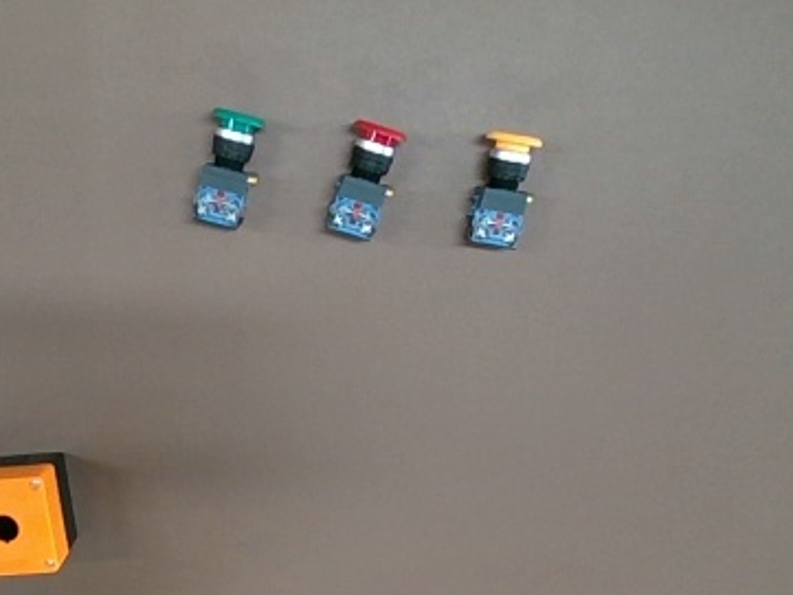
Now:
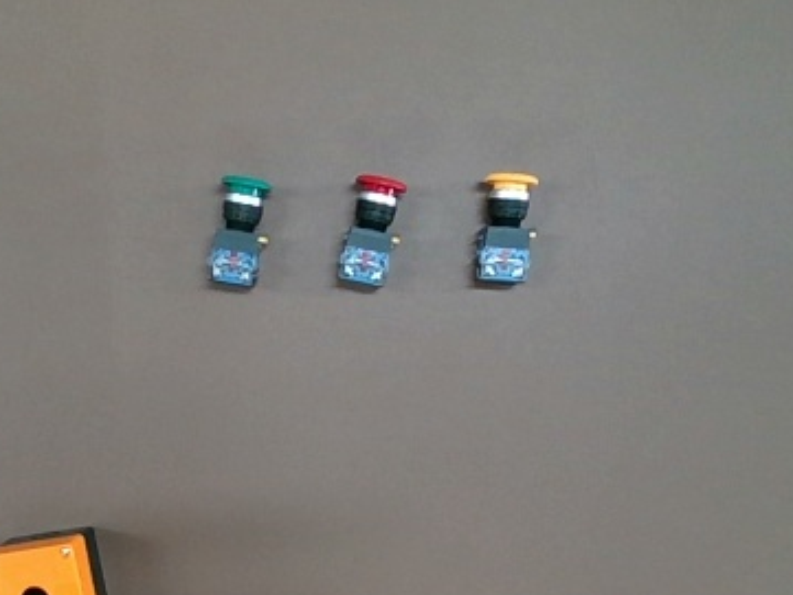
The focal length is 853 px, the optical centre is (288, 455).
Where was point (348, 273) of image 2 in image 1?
[337, 223]
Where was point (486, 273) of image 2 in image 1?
[478, 235]
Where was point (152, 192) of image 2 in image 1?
[139, 114]
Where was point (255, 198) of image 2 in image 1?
[247, 136]
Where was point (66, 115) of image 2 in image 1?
[50, 20]
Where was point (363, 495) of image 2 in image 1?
[332, 441]
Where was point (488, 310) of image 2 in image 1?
[476, 270]
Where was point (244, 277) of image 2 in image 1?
[230, 218]
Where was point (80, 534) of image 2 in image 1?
[50, 463]
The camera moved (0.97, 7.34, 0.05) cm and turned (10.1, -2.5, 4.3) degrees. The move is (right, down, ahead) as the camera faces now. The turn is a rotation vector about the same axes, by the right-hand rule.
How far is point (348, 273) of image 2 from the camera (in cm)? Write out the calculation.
Match in image 1: (337, 223)
Lens distortion: small
Corrected for the turn = (337, 223) rotated by (-10.1, 2.5, -4.3) degrees = (361, 374)
Parallax in y = 374 − 273 = 101 px
Pixels from centre = 374 − 455 = -81 px
Depth = (focal length × move down − pixels from centre × move ahead) / parallax = (853 × 7.34 − (-81) × 0.05) / 101 = (6261.02 − (-4.05)) / 101 = 6265.07 / 101 = 62.0 cm
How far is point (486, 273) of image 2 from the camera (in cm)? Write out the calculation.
Match in image 1: (478, 235)
Lens distortion: small
Corrected for the turn = (478, 235) rotated by (-10.1, 2.5, -4.3) degrees = (500, 374)
Parallax in y = 374 − 273 = 101 px
Pixels from centre = 374 − 455 = -81 px
Depth = (focal length × move down − pixels from centre × move ahead) / parallax = (853 × 7.34 − (-81) × 0.05) / 101 = (6261.02 − (-4.05)) / 101 = 6265.07 / 101 = 62.0 cm
